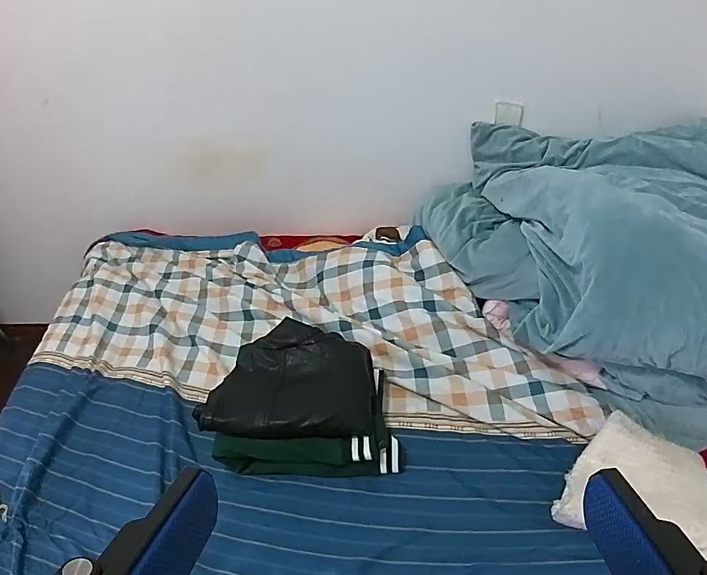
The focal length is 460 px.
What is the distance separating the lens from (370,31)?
105.5cm

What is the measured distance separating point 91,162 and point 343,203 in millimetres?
821

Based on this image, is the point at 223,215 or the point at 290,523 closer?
the point at 290,523

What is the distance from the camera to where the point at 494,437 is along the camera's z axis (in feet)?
2.813

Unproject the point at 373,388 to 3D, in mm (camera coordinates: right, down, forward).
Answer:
(40, 201, 901)

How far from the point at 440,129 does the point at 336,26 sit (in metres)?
0.407

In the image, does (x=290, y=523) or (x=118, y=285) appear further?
(x=118, y=285)

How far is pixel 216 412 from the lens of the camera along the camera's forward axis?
827mm

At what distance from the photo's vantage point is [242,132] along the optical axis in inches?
48.07

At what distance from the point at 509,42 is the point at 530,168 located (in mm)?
357

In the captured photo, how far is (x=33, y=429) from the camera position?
794mm

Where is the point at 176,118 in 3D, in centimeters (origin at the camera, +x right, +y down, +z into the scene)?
(-51.0, -48.8, 118.6)

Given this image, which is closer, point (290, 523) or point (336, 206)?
point (290, 523)

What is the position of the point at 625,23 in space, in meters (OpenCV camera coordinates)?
(0.723, -0.768, 0.961)

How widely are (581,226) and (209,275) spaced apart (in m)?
0.946

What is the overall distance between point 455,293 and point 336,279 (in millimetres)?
303

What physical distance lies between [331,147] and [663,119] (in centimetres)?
102.3

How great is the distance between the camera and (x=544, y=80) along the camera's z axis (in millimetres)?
1101

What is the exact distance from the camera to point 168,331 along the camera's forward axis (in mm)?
1062

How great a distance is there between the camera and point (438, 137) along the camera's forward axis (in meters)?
1.225

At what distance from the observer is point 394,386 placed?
37.52 inches
